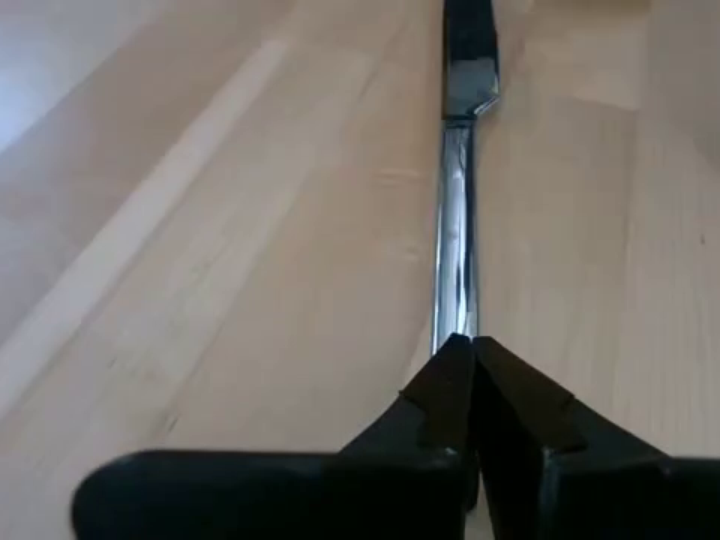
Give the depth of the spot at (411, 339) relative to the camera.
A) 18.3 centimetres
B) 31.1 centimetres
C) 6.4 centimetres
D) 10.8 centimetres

D

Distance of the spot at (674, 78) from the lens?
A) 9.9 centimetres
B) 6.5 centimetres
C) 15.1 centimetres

C

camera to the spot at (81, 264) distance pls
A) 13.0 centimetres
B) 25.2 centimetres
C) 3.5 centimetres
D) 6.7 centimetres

A

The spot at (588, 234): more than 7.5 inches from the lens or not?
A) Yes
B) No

B

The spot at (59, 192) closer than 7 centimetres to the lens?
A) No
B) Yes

A

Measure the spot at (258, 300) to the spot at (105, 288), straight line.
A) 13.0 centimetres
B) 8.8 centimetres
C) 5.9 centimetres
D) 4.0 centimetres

D

